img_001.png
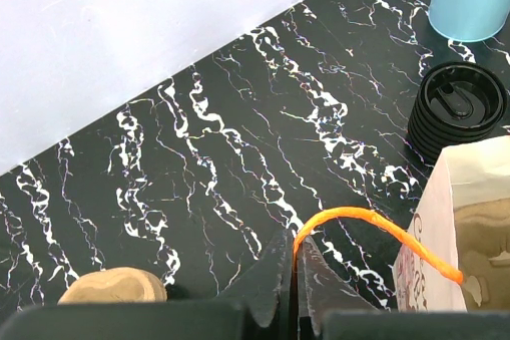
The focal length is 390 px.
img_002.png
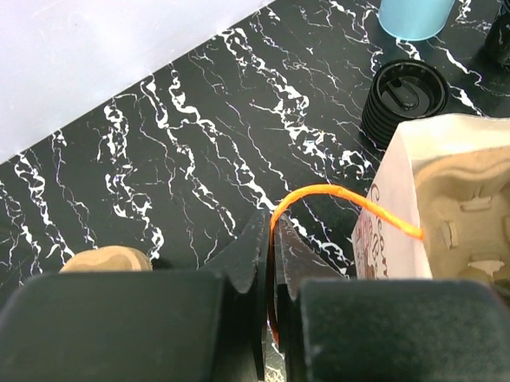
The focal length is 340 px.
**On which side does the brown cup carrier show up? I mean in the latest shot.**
right

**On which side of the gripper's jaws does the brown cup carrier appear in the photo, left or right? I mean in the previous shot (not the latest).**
left

